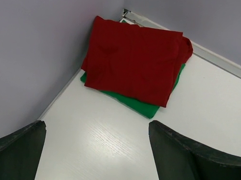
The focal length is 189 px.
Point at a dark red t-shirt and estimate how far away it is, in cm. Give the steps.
Location: (133, 59)
Edge pixels: (88, 47), (178, 71)
Size in pixels = sqrt((178 - 88)^2 + (71 - 47)^2) = 93 px
Real size ≈ 23.4 cm
Distance = focal length * real size / size in pixels = 189 * 23.4 / 93 = 47.6 cm
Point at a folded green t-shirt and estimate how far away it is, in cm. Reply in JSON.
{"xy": [142, 107], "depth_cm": 47.3}
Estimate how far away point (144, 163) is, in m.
0.45
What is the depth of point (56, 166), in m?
0.46
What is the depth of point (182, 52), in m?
0.48
